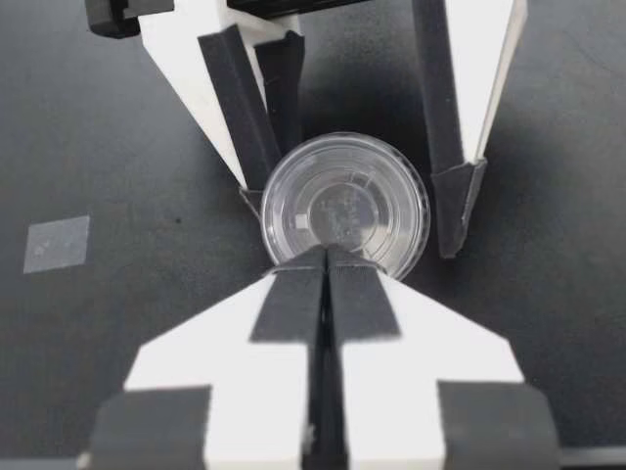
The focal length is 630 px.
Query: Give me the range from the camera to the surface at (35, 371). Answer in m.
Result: Maybe 0.201 m.
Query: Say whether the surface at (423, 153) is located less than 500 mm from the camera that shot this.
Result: yes
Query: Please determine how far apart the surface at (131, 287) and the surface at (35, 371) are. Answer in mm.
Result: The distance is about 40 mm.
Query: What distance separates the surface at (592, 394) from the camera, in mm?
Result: Roughly 173 mm from the viewpoint.
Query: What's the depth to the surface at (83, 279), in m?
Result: 0.213 m.
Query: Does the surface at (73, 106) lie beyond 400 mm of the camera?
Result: no
